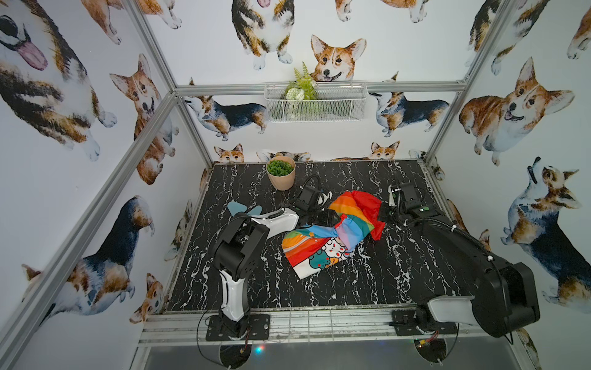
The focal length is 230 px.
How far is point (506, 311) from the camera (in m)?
0.398
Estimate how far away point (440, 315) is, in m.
0.617
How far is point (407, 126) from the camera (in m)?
1.125
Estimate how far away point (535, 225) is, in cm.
69.5
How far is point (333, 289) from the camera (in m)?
0.831
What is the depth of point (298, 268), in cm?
84.9
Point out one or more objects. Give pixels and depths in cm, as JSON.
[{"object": "green succulent plant", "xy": [277, 168], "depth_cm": 104.0}]
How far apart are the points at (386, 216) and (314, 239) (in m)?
0.297
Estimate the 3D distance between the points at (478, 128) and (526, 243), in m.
0.454
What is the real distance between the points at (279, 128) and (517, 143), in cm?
92.8
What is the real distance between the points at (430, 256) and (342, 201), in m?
0.404
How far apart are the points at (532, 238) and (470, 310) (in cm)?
40.3
